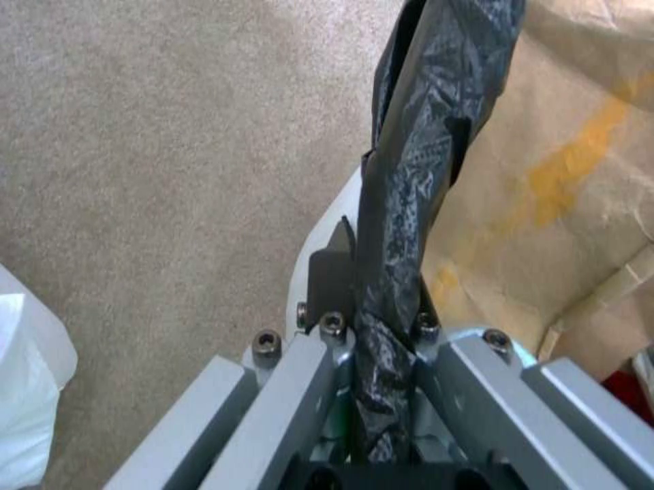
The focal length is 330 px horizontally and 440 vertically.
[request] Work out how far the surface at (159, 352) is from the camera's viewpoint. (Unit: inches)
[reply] 13.4
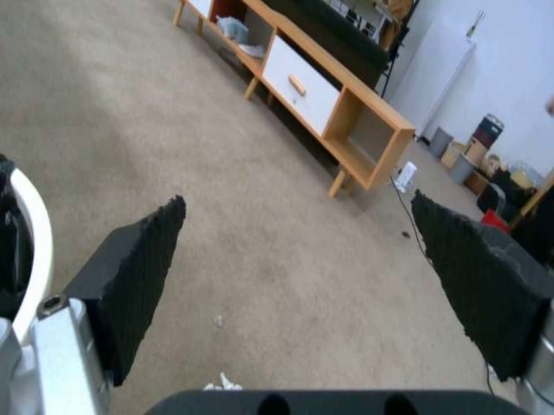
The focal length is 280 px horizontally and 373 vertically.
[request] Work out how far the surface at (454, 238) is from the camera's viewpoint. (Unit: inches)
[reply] 4.0
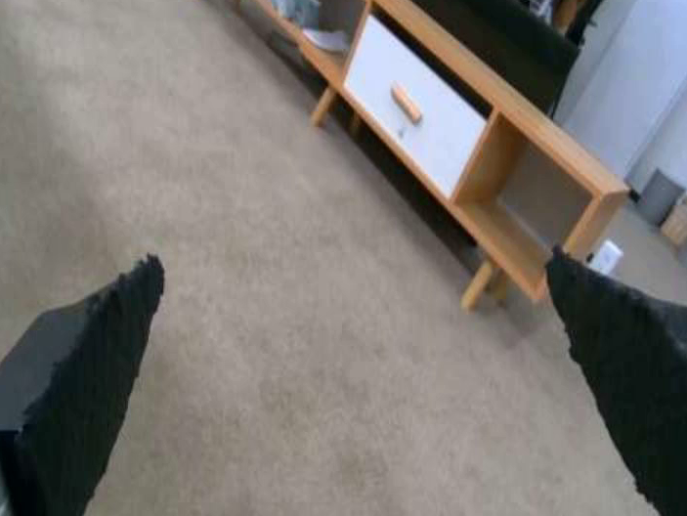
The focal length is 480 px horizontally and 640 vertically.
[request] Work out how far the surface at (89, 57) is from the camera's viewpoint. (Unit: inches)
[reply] 48.2
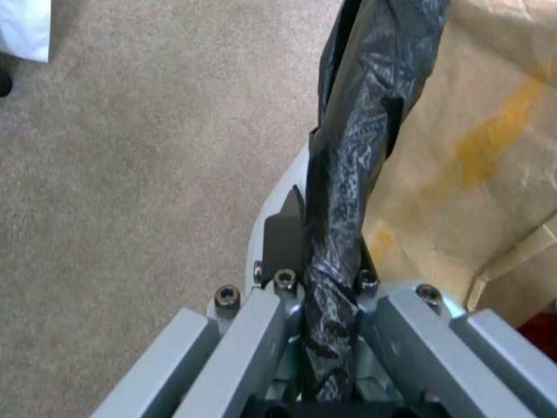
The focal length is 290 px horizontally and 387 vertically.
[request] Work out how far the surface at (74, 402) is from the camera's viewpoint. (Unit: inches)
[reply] 12.5
